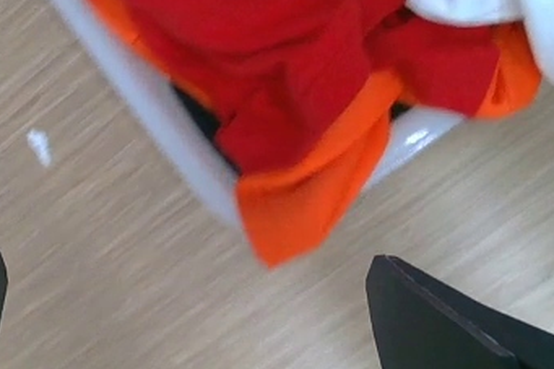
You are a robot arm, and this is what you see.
(1) To centre the small white scrap at 36,137 in the shot, which way should the camera pan, right or left?
Solution: left
(2) From which side should air be blown at the small white scrap at 36,137 to move it toward the photo's middle, right or left?
Solution: left
